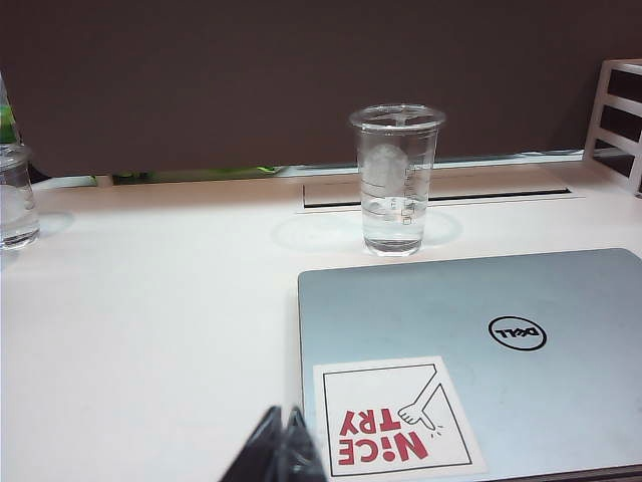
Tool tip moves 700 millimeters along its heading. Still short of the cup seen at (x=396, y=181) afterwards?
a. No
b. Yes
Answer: a
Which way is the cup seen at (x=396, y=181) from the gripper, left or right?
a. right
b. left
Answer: a
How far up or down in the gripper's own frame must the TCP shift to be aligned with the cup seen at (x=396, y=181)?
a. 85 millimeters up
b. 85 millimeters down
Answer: b
